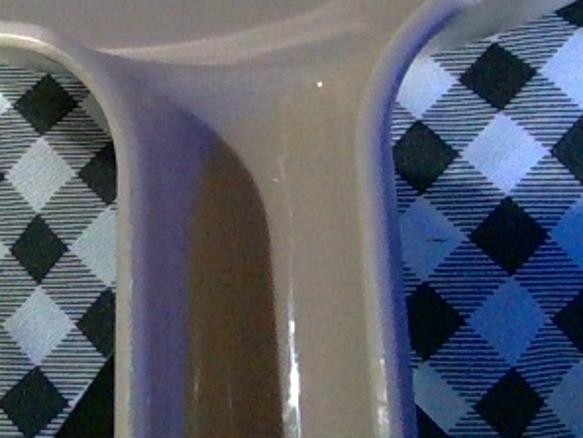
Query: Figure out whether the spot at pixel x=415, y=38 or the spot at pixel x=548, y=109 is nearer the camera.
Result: the spot at pixel x=415, y=38
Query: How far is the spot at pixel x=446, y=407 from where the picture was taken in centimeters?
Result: approximately 14.4 cm
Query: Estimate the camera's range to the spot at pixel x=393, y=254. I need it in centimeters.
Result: approximately 7.8 cm
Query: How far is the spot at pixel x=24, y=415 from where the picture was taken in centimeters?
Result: approximately 14.1 cm
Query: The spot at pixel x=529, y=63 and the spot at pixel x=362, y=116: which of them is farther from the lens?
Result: the spot at pixel x=529, y=63
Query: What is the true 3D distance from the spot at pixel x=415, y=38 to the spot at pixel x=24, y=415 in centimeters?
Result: approximately 10.2 cm
